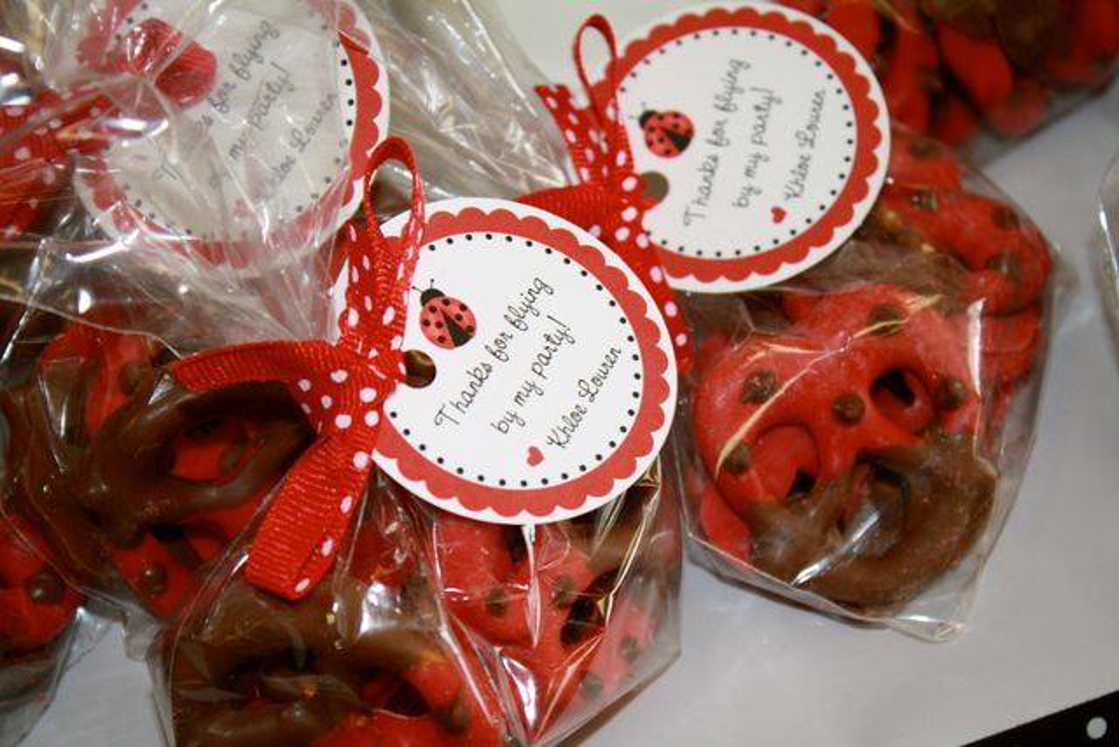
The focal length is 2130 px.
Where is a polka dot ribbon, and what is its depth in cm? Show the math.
Position in the image: (329, 397)
Endpoints: (273, 590), (403, 142)
Size in pixels = √((403 - 273)² + (590 - 142)²) = 466 px
Real size ≈ 7.9 cm
Distance from the camera = focal length · real size / size in pixels = 2130 · 7.9 / 466 = 36.1 cm
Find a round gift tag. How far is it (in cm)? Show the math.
Position in the image: (523, 368)
Endpoints: (499, 203), (548, 518)
Size in pixels = √((548 - 499)² + (518 - 203)²) = 319 px
Real size ≈ 5.6 cm
Distance from the camera = focal length · real size / size in pixels = 2130 · 5.6 / 319 = 37.4 cm
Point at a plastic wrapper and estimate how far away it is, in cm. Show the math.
Position in the image: (873, 404)
Endpoints: (789, 597), (978, 177)
Size in pixels = √((978 - 789)² + (597 - 177)²) = 461 px
Real size ≈ 8.7 cm
Distance from the camera = focal length · real size / size in pixels = 2130 · 8.7 / 461 = 40.2 cm
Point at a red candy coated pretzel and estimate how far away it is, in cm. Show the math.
Position in the image: (847, 446)
Endpoints: (826, 593), (871, 286)
Size in pixels = √((871 - 826)² + (593 - 286)²) = 310 px
Real size ≈ 5.8 cm
Distance from the camera = focal length · real size / size in pixels = 2130 · 5.8 / 310 = 39.9 cm
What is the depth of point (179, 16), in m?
0.39
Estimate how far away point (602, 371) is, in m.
0.38
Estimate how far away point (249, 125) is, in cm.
38.8
